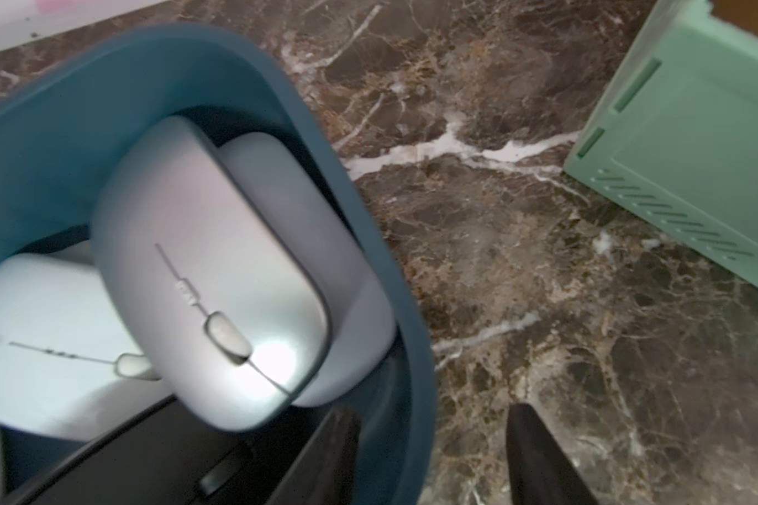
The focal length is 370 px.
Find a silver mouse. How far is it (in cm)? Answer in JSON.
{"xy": [218, 304], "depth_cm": 11.1}
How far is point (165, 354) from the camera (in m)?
0.111
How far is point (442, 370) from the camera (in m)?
0.154
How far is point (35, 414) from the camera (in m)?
0.126
